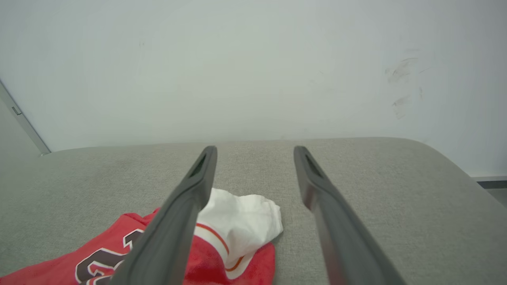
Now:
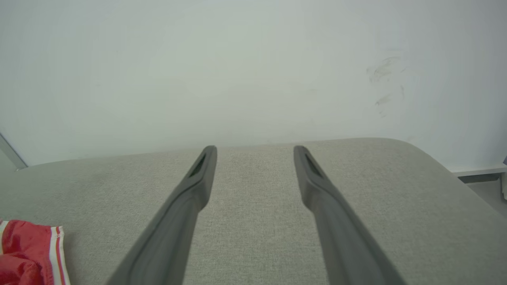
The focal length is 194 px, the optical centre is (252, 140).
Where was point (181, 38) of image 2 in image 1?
[203, 34]
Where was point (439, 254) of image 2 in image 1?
[452, 249]
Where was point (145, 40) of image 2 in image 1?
[169, 35]
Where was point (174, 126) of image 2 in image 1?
[192, 119]
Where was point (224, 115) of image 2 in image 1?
[241, 110]
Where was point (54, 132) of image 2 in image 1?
[78, 120]
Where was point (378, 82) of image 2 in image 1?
[396, 82]
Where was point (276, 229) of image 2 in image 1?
[294, 218]
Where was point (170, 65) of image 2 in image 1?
[191, 59]
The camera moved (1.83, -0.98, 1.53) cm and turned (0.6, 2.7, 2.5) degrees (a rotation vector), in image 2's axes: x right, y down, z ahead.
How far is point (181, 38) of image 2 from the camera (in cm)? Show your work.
Match in image 1: (203, 34)
Lens distortion: small
Corrected for the turn = (203, 34) rotated by (-0.6, -2.7, -2.5) degrees = (189, 38)
Shift in x = 189 - 181 = 8 px, too small to triangulate
Depth ≈ 51.7 cm
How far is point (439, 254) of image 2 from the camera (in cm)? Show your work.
Match in image 1: (452, 249)
Lens distortion: too large to triangulate
Depth ≈ 21.3 cm
